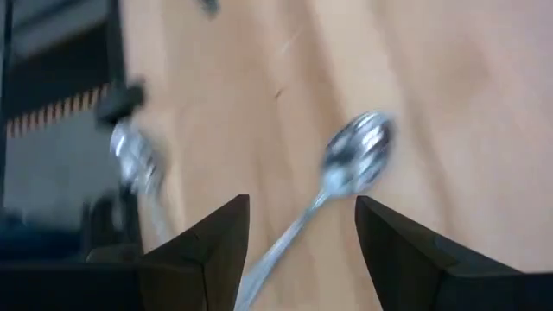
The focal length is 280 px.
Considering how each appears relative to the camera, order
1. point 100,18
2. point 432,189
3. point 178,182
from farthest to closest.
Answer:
1. point 100,18
2. point 178,182
3. point 432,189

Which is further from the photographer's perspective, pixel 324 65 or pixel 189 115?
pixel 189 115

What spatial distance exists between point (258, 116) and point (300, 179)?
2.33 inches

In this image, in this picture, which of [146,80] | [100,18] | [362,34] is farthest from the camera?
[100,18]

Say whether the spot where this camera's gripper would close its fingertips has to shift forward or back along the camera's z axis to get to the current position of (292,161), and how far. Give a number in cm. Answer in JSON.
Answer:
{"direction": "forward", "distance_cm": 9.3}

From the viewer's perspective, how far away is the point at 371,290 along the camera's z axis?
0.567ft

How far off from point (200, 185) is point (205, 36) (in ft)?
0.428

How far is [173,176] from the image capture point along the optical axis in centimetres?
23.1

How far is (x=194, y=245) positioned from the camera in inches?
2.54

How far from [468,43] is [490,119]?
52 millimetres

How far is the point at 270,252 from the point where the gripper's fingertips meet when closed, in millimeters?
98

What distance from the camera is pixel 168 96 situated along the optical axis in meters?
0.247

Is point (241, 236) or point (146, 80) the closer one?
point (241, 236)

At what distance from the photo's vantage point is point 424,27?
0.624ft

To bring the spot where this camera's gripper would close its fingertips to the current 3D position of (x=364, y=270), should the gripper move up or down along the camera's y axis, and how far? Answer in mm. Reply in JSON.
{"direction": "down", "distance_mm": 52}

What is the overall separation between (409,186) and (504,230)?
0.177 ft

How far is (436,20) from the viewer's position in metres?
0.189

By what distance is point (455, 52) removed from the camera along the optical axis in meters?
0.181

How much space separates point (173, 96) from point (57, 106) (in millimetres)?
149

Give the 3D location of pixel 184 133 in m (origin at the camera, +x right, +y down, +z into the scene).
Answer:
(-0.077, -0.021, 0.235)

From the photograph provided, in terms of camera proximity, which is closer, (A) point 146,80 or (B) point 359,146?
(B) point 359,146

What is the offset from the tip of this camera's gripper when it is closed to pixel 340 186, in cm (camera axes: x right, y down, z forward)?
(3.1, -0.1, 7.4)

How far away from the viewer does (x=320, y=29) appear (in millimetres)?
213

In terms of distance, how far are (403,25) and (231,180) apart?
16.6 centimetres

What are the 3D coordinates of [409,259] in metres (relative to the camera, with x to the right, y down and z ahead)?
(0.034, 0.026, 0.071)

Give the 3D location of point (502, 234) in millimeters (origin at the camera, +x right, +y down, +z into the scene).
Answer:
(128, 43, 157)

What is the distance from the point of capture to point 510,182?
16.0cm
